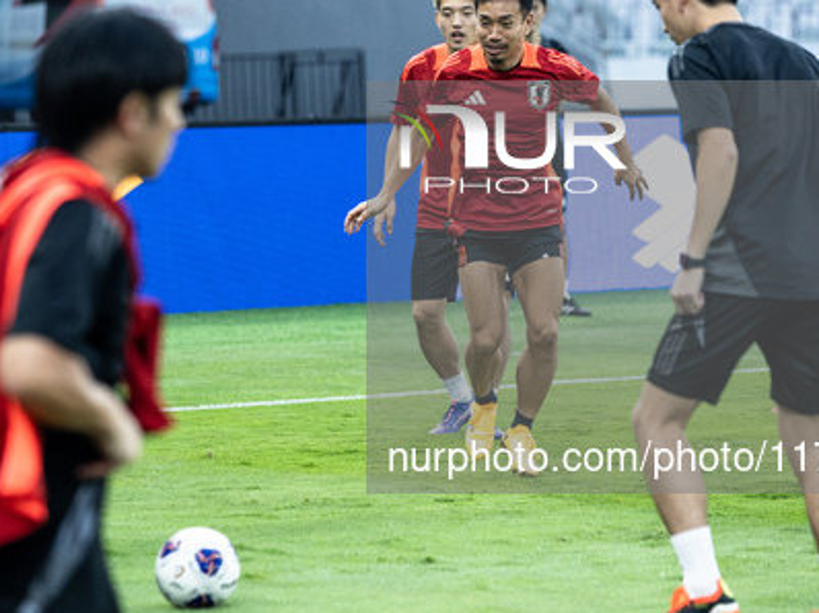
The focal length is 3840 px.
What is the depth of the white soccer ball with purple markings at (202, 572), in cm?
1221.1
